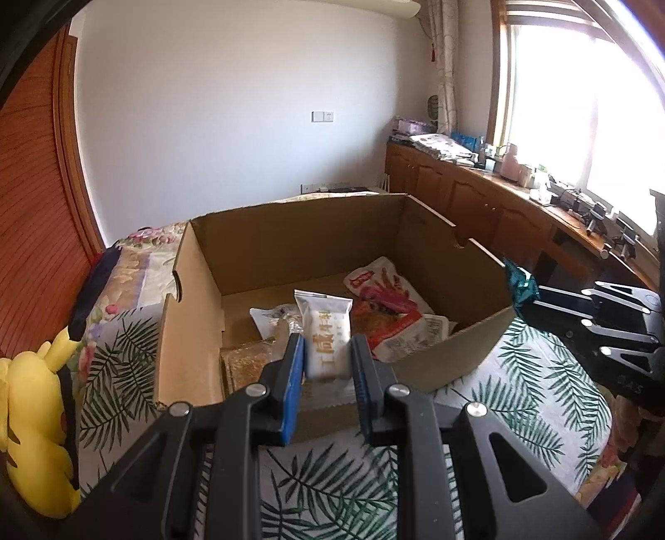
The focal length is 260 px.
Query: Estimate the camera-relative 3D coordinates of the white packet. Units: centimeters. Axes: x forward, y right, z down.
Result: (12.2, -0.2, 2.8)
